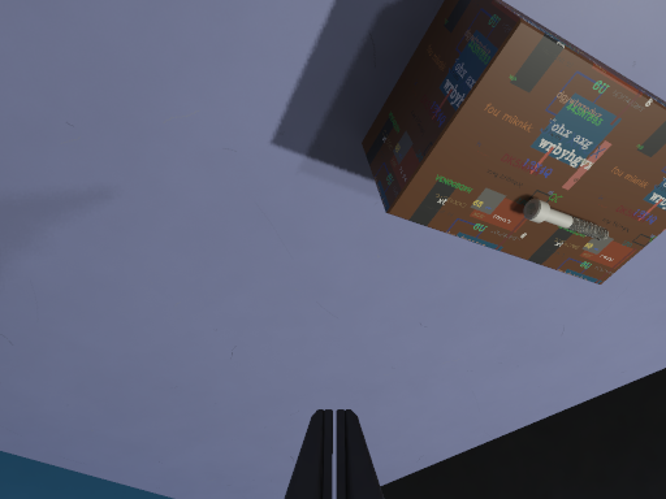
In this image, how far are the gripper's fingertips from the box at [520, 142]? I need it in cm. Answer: 12.8 cm
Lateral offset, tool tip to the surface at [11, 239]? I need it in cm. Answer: Left 17.3 cm
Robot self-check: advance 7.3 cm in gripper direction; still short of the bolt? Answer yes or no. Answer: Yes
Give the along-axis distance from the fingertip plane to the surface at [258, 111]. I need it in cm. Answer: 15.0 cm
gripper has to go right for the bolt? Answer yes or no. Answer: Yes
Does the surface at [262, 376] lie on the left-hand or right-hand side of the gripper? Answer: Left
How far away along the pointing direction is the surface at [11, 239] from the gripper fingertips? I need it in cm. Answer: 13.9 cm
